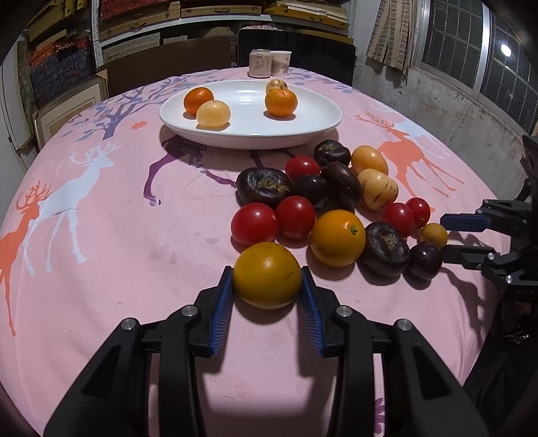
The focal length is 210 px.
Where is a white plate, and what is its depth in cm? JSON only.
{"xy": [302, 125], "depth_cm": 26.5}
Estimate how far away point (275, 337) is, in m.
0.10
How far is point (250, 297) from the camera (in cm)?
9.9
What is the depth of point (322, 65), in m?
1.37
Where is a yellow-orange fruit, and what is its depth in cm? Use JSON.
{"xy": [267, 274], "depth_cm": 9.7}
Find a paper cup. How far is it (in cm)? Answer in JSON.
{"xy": [280, 62], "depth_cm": 48.2}
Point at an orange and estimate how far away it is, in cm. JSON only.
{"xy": [337, 237], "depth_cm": 11.5}
